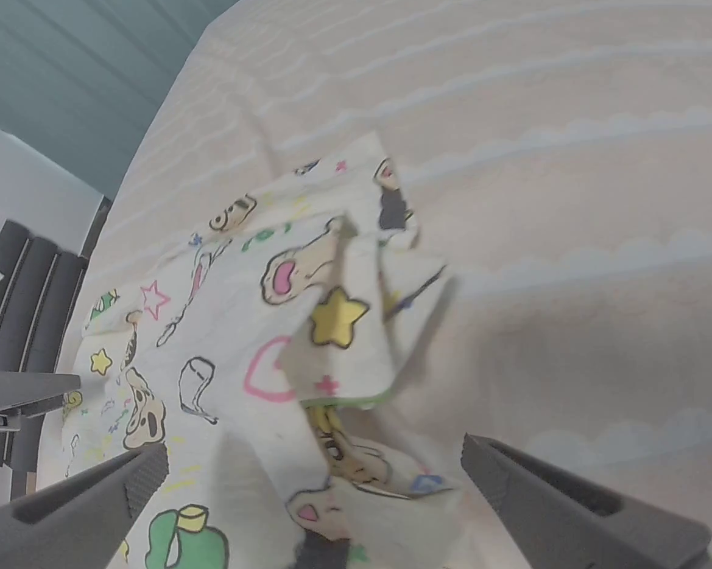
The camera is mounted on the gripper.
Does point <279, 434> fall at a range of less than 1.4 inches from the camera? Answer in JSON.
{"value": false}

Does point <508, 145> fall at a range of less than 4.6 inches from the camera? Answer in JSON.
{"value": false}

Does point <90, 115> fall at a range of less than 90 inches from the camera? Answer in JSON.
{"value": true}

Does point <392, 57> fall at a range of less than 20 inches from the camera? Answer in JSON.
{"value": true}

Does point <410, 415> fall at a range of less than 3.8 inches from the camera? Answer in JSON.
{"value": false}

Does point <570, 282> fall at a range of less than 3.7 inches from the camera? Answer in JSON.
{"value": false}

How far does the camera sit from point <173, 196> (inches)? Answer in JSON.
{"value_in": 13}

